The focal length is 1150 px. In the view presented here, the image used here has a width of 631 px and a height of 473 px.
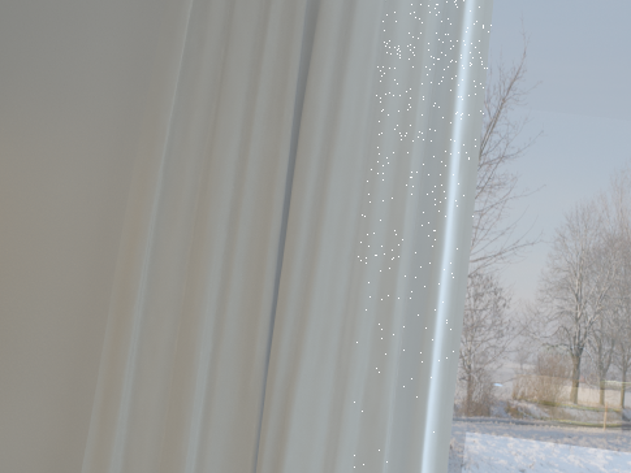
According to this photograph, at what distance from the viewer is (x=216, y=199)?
248 cm

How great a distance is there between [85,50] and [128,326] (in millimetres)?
637

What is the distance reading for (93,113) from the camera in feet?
8.59

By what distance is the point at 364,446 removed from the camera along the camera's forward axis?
7.87 feet

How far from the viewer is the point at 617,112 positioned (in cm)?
255

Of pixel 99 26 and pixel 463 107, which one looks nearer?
pixel 463 107

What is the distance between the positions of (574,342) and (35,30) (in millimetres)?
1402

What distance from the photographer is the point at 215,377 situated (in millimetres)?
2466

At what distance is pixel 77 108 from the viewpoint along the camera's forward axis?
262 centimetres

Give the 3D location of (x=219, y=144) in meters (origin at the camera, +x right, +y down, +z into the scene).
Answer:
(-0.21, -0.20, 2.49)

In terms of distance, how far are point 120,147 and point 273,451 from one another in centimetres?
76

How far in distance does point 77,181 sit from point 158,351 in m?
0.43

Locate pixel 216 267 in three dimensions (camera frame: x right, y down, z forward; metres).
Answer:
(-0.21, 0.06, 2.48)

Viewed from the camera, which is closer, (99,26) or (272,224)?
(272,224)

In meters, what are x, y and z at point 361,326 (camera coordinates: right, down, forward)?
(0.10, 0.19, 2.41)

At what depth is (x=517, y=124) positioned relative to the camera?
8.47 feet

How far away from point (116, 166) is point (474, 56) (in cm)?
83

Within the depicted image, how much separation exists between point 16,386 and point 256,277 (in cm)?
60

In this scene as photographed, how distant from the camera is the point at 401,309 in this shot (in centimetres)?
241

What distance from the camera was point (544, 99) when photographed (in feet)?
8.45
